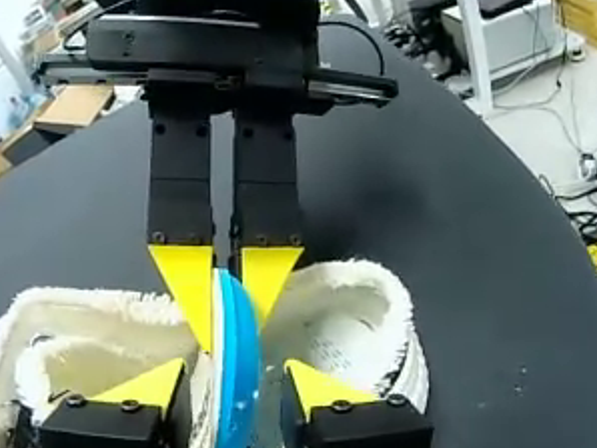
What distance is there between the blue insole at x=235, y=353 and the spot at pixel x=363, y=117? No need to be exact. Approximately 239 millimeters.
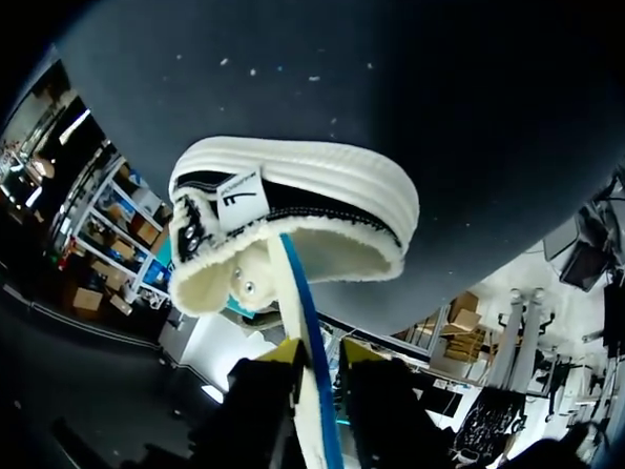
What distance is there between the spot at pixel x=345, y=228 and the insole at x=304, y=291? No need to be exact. Approximately 38 millimeters.
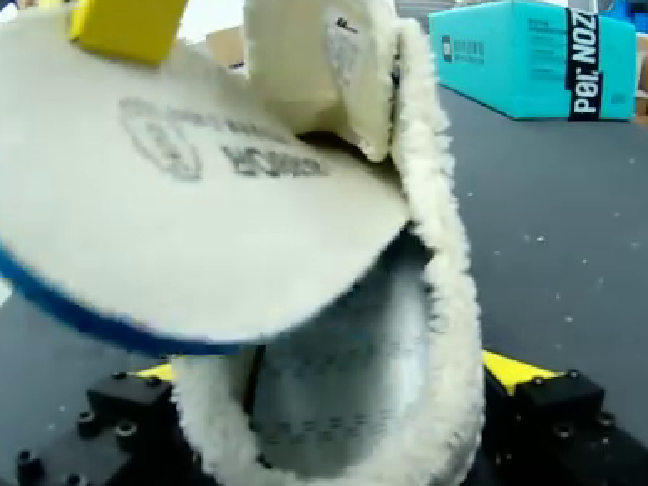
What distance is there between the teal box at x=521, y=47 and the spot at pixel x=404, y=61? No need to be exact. Approximately 327 millimeters.
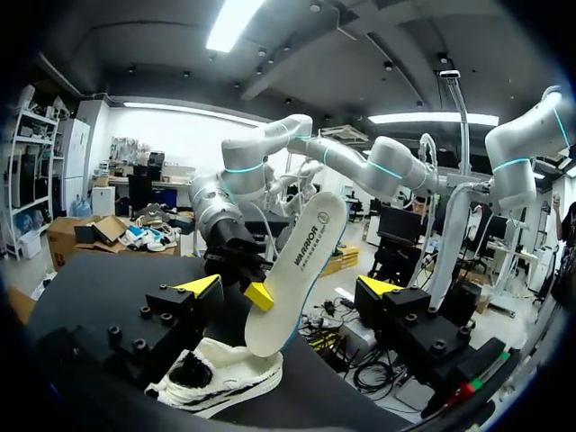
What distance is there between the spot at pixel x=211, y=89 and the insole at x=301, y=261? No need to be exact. Approximately 4834 millimeters.
